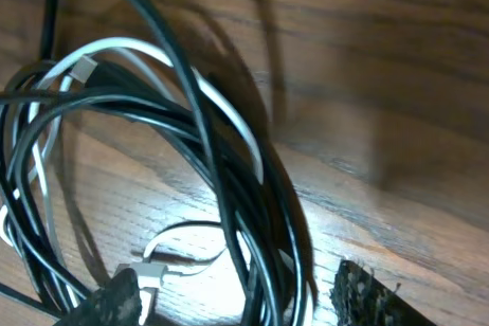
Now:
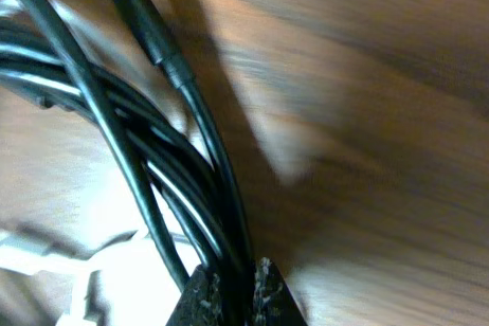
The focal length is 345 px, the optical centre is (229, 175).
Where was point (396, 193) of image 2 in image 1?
[471, 303]
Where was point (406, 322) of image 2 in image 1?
out of view
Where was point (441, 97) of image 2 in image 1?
out of view
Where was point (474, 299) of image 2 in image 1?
out of view
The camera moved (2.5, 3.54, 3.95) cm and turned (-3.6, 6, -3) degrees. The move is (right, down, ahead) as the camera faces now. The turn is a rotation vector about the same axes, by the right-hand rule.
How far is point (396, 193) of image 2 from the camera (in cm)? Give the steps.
Same point in image 1: (471, 303)
Lens distortion: small
Corrected for the turn = (471, 303) rotated by (3.6, -6, 3) degrees = (411, 282)
Parallax in y = 282 - 193 = 89 px
Pixels from centre = 282 - 175 = 107 px
Depth = (focal length * move down - pixels from centre * move ahead) / parallax = (345 * 3.54 - 107 * 3.95) / 89 = (1221.3 - 422.65) / 89 = 798.65 / 89 = 9.0 cm
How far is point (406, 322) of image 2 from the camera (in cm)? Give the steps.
Same point in image 1: out of view, so can't triangulate
Depth: about 9.6 cm
